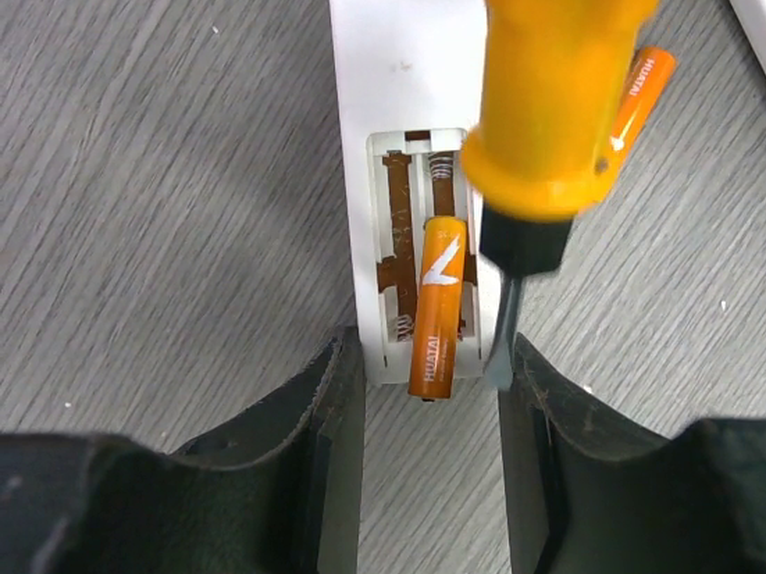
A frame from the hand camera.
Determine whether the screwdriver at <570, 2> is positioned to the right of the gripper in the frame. yes
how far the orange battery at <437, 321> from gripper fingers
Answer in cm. 2.5
